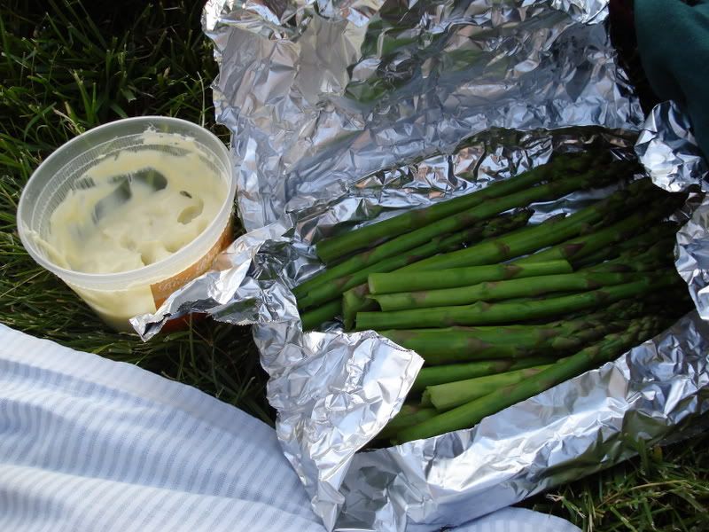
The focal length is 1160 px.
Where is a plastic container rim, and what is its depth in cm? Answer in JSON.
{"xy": [148, 269], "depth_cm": 58.4}
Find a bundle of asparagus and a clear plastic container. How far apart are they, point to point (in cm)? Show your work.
Bundle of asparagus: at (506, 287), depth ≈ 58.6 cm
Clear plastic container: at (151, 276), depth ≈ 58.9 cm
Difference across the image ≈ 18.0 cm
Depth difference = 58.9 - 58.6 = 0.3 cm
Distance = sqrt(difference across the image^2 + depth difference^2) = sqrt(18.0^2 + 0.3^2) = 18.0 cm
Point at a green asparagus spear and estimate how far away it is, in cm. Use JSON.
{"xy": [466, 221], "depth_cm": 62.0}
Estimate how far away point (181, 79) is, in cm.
71.2
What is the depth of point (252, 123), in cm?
62.2
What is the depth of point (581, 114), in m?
0.646
